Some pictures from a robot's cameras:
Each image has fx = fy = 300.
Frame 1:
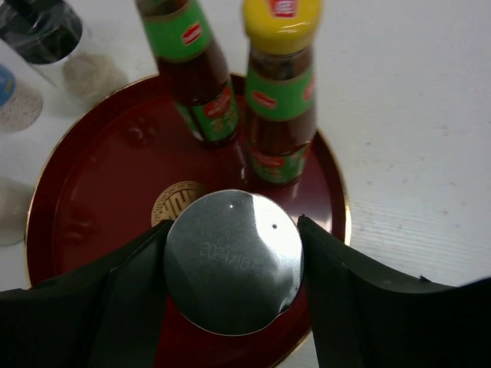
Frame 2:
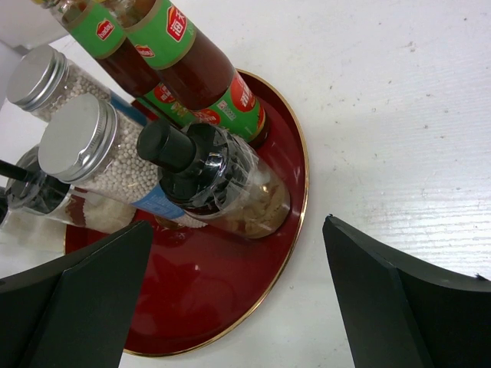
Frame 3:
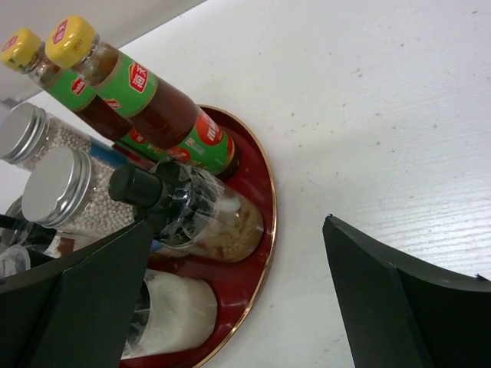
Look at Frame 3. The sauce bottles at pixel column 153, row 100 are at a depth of 23 cm.
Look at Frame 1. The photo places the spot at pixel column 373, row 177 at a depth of 29 cm.
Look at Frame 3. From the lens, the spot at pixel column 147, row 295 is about 21 cm away.
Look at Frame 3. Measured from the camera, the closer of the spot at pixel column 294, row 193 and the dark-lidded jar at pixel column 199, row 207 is the dark-lidded jar at pixel column 199, row 207.
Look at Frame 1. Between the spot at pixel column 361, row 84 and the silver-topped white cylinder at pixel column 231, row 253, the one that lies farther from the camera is the spot at pixel column 361, row 84.
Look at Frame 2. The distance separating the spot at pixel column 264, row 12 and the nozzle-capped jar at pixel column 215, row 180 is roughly 29 cm.
